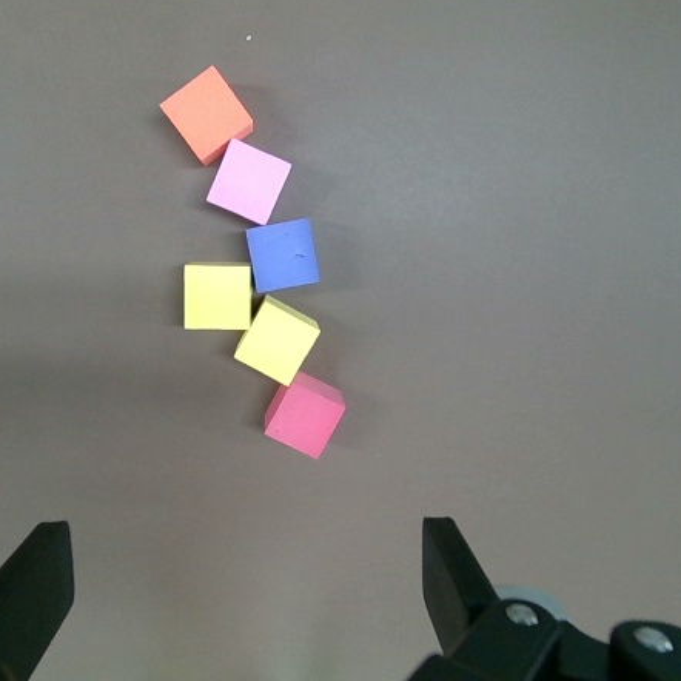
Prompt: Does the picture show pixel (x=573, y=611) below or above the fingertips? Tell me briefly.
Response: In the picture, pixel (x=573, y=611) is below the fingertips.

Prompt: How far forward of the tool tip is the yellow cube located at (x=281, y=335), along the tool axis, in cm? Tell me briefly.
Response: 40.0cm along the approach axis.

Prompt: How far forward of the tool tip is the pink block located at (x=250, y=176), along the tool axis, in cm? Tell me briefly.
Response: 39.4cm along the approach axis.

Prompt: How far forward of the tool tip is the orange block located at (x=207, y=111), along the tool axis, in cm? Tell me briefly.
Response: 38.8cm along the approach axis.

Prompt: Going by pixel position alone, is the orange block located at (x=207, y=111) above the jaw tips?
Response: Yes.

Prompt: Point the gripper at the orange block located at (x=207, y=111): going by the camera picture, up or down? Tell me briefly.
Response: Nudge it up.

